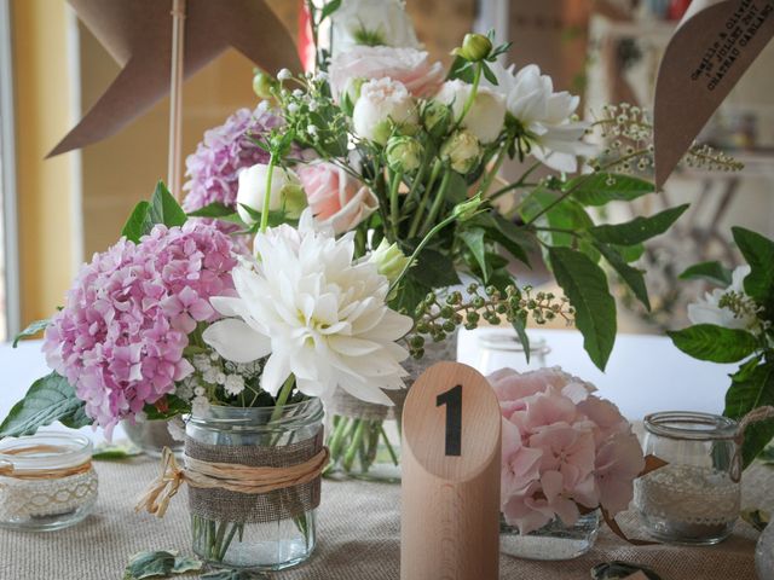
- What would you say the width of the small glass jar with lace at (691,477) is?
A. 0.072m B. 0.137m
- A
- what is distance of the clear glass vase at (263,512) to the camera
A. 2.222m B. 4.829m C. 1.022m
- C
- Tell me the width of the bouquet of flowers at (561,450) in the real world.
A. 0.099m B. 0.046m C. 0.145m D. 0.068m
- A
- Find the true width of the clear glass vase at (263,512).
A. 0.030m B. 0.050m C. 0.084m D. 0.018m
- C
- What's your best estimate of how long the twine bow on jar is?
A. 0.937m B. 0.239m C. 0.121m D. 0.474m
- C
